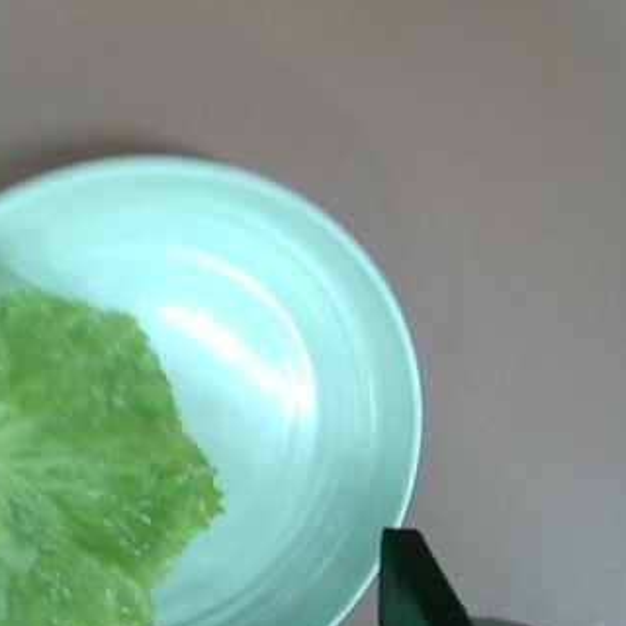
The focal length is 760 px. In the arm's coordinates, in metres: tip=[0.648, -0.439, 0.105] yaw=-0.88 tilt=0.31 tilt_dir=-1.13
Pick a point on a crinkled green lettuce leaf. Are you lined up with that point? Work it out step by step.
Crinkled green lettuce leaf: pixel (32, 482)
Going straight down, the gripper lands at: (91, 431)
Gap right in the image ≈ -0.020 m
Gap up in the image ≈ -0.012 m
Image right, in the arm's axes = (cos(yaw), sin(yaw)) = (cos(-0.88), sin(-0.88)) = (0.637, -0.771)
Image up, in the arm's axes = (-sin(yaw), cos(yaw)) = (0.771, 0.637)
Move = gap right * image right + gap up * image up = -0.020 * (0.637, -0.771) + (-0.012) * (0.771, 0.637) = (-0.022, 0.008) m
Goal = tip + move = (0.648, -0.439) + (-0.022, 0.008) = (0.626, -0.431) m
Distance to move = sqrt((-0.022)^2 + 0.008^2) = 0.023 m
Lined up (within 0.02 m)? 0.023 >= 0.02, so no
